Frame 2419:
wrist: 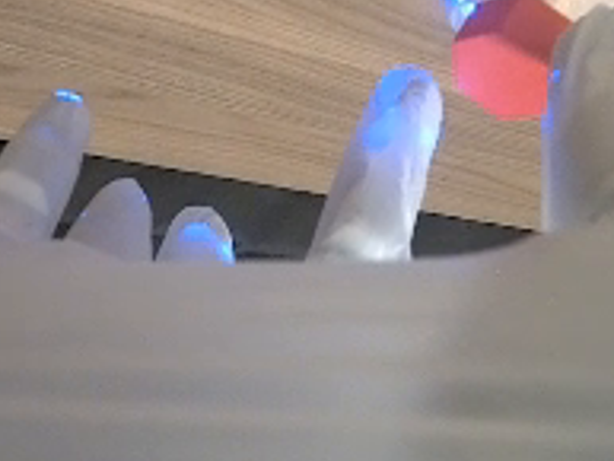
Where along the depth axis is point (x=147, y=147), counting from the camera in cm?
51.3
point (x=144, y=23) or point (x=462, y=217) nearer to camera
point (x=144, y=23)
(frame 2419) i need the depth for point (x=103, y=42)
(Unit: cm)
39.7
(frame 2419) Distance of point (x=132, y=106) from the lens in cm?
45.9
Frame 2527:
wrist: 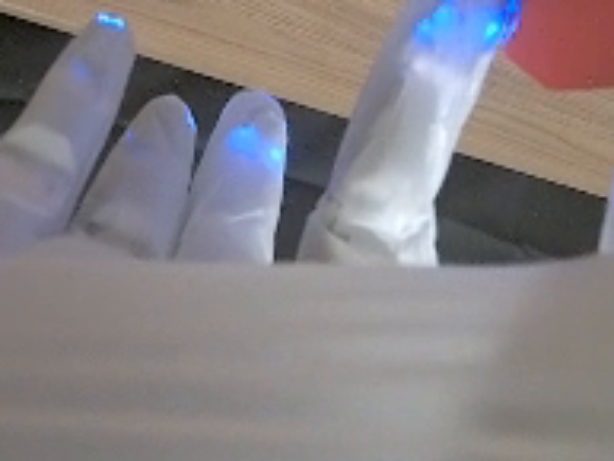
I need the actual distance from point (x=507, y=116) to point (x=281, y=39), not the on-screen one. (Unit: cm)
18.1
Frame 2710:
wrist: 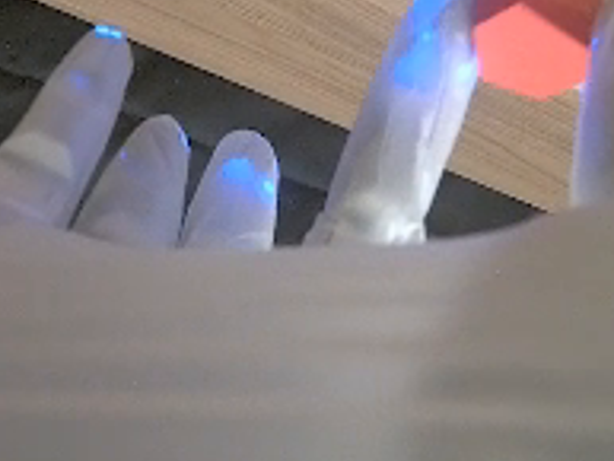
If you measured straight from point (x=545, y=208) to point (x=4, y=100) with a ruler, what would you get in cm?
48.0
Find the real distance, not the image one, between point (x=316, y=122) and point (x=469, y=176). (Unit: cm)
15.6
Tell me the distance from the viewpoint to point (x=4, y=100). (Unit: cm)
47.1
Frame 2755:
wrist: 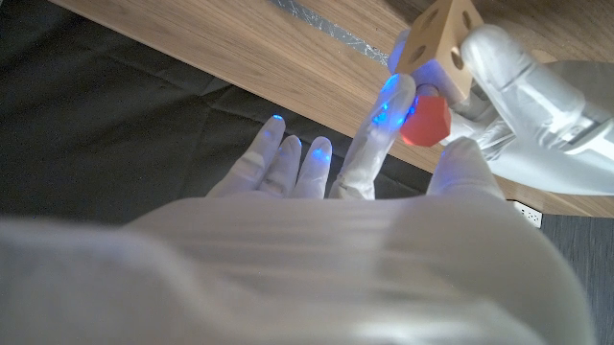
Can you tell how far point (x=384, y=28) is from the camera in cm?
24.1
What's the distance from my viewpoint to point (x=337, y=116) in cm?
46.7
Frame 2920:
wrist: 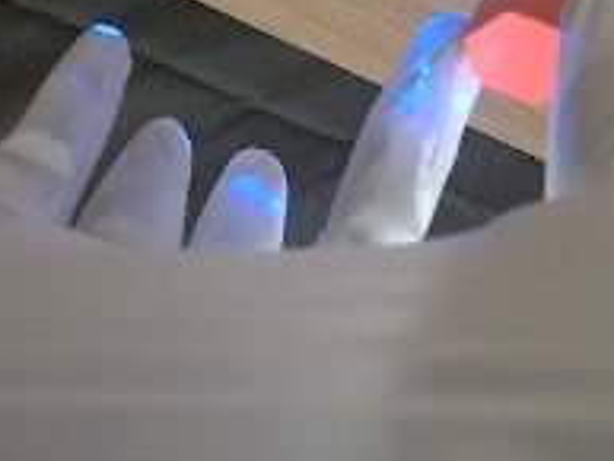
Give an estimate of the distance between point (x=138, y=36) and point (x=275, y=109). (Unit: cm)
12.1
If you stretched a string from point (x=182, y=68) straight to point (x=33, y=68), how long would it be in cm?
10.9
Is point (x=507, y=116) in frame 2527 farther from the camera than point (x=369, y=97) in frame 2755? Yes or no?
Yes
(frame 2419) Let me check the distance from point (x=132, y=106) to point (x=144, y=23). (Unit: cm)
8.5
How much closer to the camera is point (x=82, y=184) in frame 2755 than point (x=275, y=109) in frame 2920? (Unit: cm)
17.8
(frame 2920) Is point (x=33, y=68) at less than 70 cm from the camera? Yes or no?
Yes
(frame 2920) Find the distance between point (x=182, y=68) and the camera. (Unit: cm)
52.2
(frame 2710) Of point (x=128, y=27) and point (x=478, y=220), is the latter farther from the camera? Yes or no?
Yes
